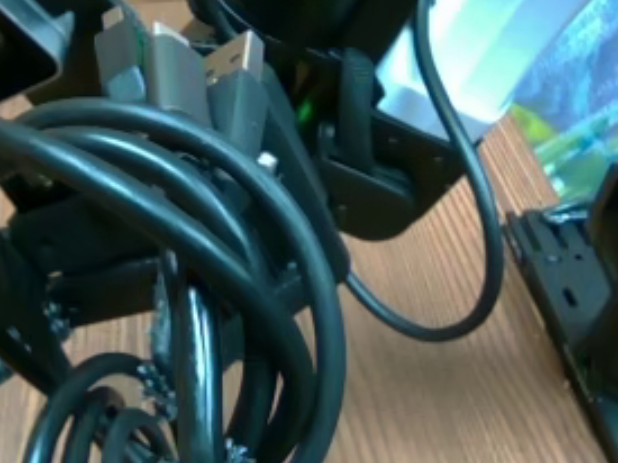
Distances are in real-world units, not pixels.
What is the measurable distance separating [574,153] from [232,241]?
3.699 ft

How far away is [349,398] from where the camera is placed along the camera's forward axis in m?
0.491

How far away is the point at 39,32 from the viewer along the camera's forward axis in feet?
0.649

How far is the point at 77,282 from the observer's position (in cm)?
24.3

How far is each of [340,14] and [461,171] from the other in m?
0.089

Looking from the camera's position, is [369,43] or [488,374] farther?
[488,374]

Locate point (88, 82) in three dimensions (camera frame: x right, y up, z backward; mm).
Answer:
(-69, 47, -221)

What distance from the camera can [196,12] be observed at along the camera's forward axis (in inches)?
10.98

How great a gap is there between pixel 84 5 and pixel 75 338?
13.97 inches

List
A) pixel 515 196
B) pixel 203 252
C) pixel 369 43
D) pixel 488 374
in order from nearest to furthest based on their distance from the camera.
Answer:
pixel 203 252 < pixel 369 43 < pixel 488 374 < pixel 515 196

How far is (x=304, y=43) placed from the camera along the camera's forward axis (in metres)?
0.275

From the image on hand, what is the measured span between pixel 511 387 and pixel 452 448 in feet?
0.211

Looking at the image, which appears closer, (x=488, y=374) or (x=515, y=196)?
(x=488, y=374)

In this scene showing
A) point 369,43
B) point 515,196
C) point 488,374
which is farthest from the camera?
point 515,196

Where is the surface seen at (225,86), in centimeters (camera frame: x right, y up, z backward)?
(-2.2, 3.7, -18.6)

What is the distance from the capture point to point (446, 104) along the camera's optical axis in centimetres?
28.9

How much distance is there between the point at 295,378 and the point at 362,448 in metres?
0.377

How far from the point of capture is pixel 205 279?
0.325ft

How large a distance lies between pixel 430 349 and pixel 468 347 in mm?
27

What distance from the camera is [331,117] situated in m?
0.297

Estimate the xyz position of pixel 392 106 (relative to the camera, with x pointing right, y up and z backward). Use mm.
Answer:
(31, 49, -294)

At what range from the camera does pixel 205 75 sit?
0.192m
